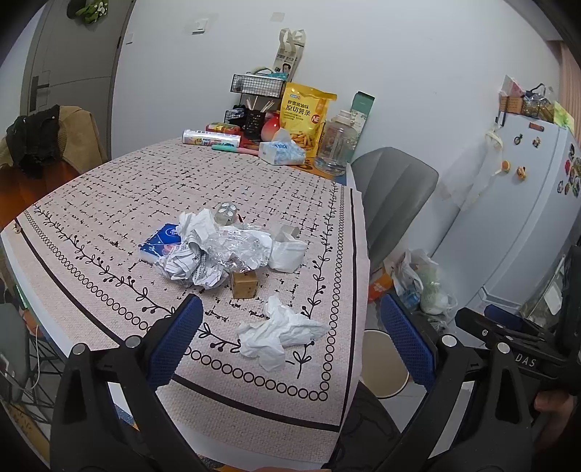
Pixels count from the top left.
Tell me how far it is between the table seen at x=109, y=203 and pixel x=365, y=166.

About 105.0 centimeters.

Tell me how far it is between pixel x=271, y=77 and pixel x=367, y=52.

About 50.5 centimeters.

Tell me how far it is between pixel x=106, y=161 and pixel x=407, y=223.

About 226.2 centimeters.

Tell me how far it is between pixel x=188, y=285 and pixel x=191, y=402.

About 13.7 centimeters.

